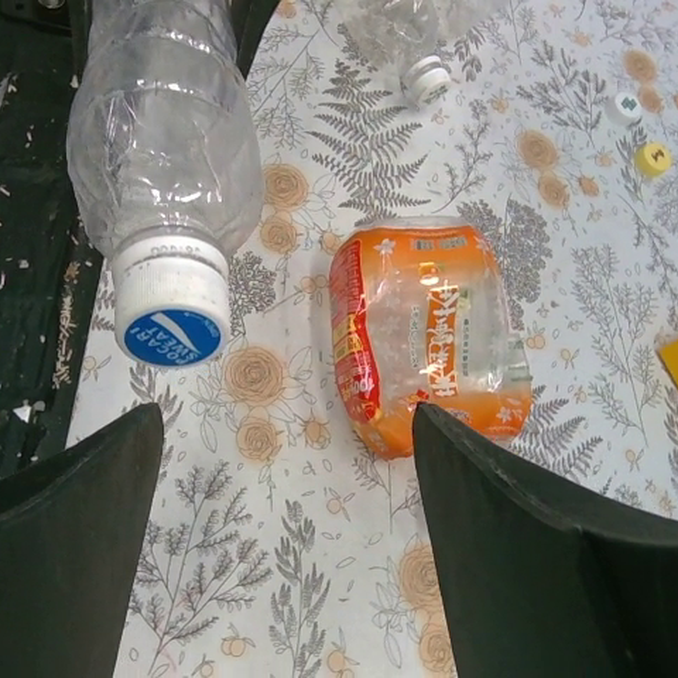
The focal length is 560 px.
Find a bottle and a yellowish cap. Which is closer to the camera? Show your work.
Bottle: pixel (161, 141), depth ≈ 15.3 cm
Yellowish cap: pixel (651, 158), depth ≈ 49.7 cm
Comparison: 15.3 < 49.7
Closer: bottle
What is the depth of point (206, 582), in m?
0.324
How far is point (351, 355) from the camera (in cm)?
33.0
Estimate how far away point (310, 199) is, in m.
0.415
